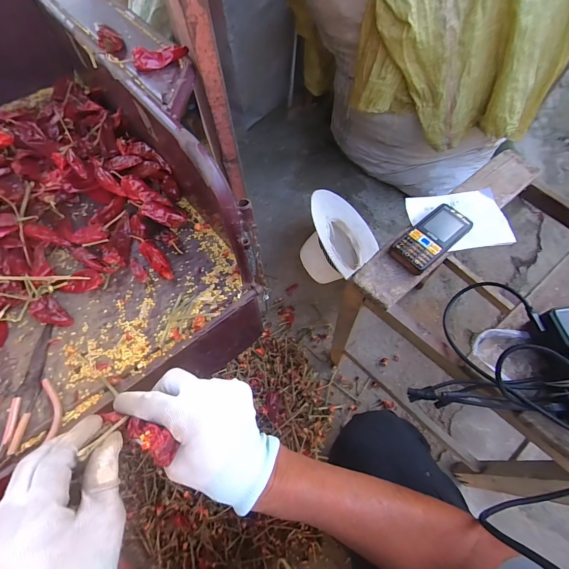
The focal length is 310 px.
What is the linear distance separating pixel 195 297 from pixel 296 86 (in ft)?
3.720

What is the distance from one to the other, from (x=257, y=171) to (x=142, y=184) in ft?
2.216

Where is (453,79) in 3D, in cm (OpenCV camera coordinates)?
(36.9, -44.8, 67.9)

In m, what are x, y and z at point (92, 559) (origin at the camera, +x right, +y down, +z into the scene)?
(-0.129, 0.184, 0.209)

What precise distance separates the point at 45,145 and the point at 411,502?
744mm

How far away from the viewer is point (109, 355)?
0.450m

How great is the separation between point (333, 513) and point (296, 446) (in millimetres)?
429

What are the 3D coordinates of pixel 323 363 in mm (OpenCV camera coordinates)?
(102, 207, 813)

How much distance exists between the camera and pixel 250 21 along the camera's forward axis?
99.4cm

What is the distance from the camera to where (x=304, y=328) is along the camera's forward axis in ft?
2.830

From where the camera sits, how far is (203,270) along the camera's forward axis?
511mm

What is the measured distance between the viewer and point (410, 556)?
0.859 ft

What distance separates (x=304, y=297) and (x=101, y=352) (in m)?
0.565

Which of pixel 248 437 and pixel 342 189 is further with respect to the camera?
pixel 342 189

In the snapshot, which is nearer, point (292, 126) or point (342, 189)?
point (342, 189)

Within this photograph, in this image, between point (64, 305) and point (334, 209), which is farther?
point (334, 209)

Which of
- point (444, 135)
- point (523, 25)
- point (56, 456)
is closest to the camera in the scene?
point (56, 456)

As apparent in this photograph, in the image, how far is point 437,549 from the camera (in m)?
0.261

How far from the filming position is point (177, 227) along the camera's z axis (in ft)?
1.817

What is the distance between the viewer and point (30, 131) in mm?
541

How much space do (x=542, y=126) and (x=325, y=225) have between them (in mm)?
996

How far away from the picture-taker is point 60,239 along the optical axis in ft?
1.731

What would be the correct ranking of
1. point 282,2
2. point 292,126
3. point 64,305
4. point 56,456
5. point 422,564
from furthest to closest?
point 292,126 > point 282,2 > point 64,305 > point 422,564 > point 56,456
